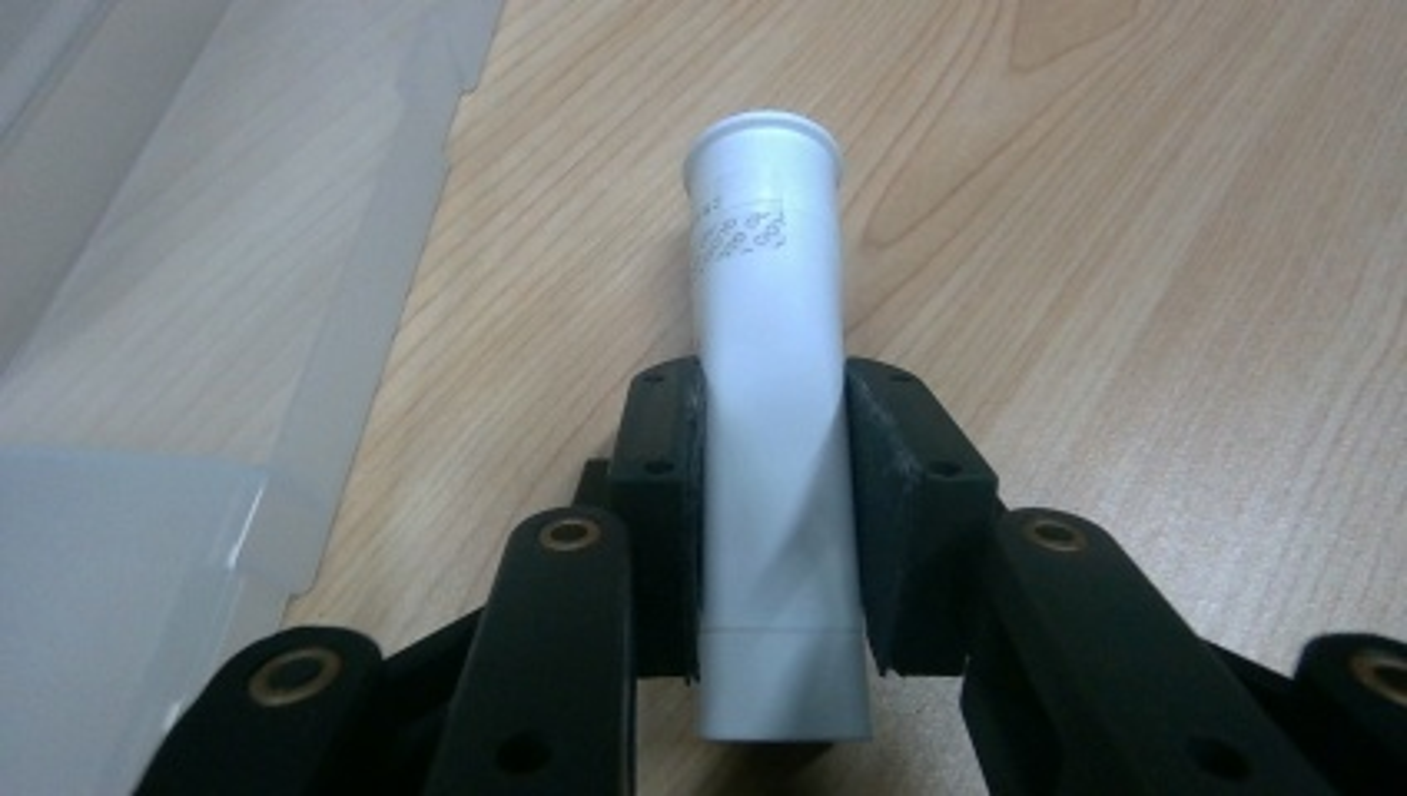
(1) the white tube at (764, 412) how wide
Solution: 0.017 m.
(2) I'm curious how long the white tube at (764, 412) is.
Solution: 0.075 m.
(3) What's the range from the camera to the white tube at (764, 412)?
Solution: 0.087 m.
